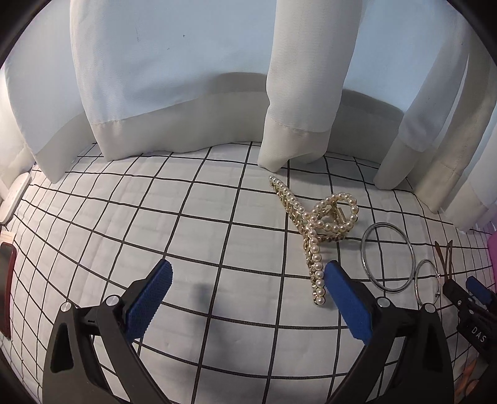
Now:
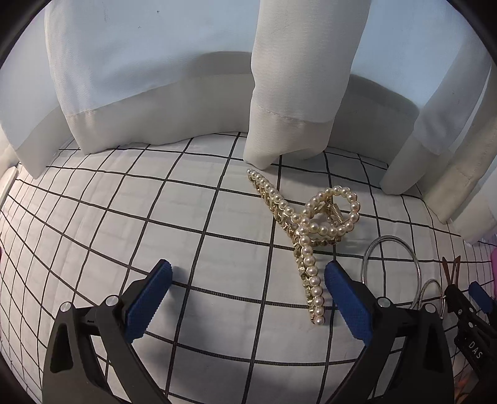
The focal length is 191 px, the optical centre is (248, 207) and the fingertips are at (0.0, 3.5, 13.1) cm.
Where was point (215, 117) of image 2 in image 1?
[231, 129]
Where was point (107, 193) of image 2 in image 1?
[138, 193]
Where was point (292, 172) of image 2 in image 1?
[299, 173]
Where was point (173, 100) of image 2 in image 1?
[196, 113]
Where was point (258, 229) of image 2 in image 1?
[274, 217]
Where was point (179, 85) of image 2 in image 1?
[201, 100]
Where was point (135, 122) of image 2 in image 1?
[160, 132]
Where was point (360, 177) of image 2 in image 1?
[355, 176]
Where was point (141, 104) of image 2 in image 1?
[167, 116]
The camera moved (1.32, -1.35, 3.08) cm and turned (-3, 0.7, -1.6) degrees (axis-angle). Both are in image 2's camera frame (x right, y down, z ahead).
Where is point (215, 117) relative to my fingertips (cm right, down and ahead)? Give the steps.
Same point in image 1: (231, 129)
Lens distortion: too large to triangulate
Depth: about 17.3 cm
Right of the camera: about -3.3 cm
Down from the camera: about -9.0 cm
From the fingertips = (right, down, depth) - fingertips = (-3.3, -9.0, 17.3) - (0.0, 3.5, 13.1) = (-3.3, -12.5, 4.2) cm
Between the fingers? no
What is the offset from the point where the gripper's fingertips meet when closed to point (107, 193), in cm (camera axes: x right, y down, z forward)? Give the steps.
Same point in image 1: (138, 193)
Lens distortion: too large to triangulate
Depth: about 14.1 cm
Right of the camera: about -13.1 cm
Down from the camera: about -1.4 cm
From the fingertips = (right, down, depth) - fingertips = (-13.1, -1.4, 14.1) - (0.0, 3.5, 13.1) = (-13.1, -4.9, 1.0) cm
Between the fingers? no
